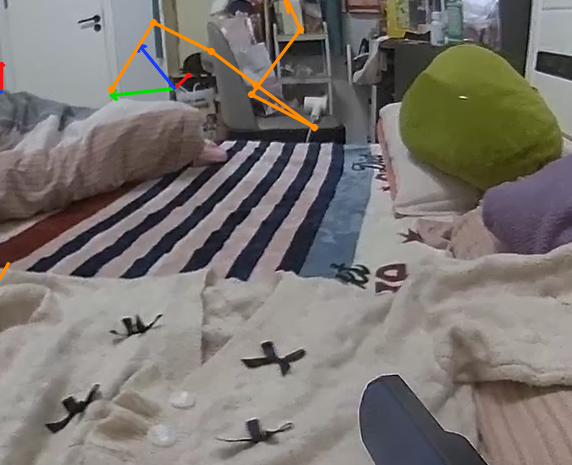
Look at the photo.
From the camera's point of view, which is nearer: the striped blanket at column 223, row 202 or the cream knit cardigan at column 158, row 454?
The cream knit cardigan.
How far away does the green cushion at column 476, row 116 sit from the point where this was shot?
About 76.9 centimetres.
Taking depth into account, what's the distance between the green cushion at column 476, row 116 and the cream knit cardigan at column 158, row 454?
About 68.6 centimetres.
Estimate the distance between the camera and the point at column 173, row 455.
About 34.4 centimetres.
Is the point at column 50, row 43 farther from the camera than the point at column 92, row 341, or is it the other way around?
The point at column 50, row 43.
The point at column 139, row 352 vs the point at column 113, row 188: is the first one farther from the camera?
No.
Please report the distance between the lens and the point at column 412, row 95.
About 92.5 centimetres.
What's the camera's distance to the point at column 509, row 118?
About 73.2 centimetres.
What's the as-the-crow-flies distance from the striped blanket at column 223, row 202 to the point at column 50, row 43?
About 295.2 centimetres.
